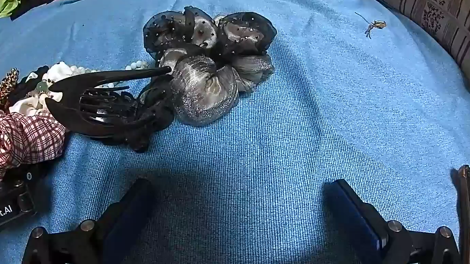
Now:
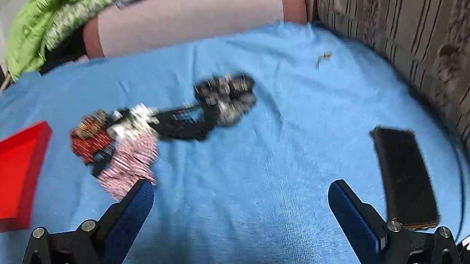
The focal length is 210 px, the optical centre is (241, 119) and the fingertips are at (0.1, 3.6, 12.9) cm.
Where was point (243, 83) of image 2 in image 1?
[247, 27]
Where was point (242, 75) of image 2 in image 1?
[248, 16]
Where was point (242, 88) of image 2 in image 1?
[243, 39]
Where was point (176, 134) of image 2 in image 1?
[85, 126]
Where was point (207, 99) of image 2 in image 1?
[164, 57]
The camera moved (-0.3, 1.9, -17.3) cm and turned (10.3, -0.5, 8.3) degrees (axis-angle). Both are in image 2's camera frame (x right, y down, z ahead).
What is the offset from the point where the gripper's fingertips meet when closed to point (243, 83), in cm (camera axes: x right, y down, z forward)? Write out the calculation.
Same point in image 1: (247, 27)
Lens distortion: too large to triangulate
Depth ≈ 31.0 cm
Right of the camera = (x - centre x) * depth / focal length = (243 - 241) * 31.0 / 210 = 0.3 cm
Down from the camera = (y - centre y) * depth / focal length = (83 - 119) * 31.0 / 210 = -5.3 cm
Offset = (right, down, depth) - fingertips = (0.3, -5.3, 31.0) - (0.1, 3.6, 12.9) = (0.2, -8.9, 18.1) cm
Between the fingers? no
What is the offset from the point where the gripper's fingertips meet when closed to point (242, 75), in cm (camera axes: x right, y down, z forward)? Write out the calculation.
Same point in image 1: (248, 16)
Lens distortion: too large to triangulate
Depth ≈ 32.3 cm
Right of the camera ≈ 0.0 cm
Down from the camera ≈ -6.9 cm
Offset = (right, down, depth) - fingertips = (0.0, -6.9, 32.3) - (0.1, 3.6, 12.9) = (-0.1, -10.5, 19.4) cm
Between the fingers? no
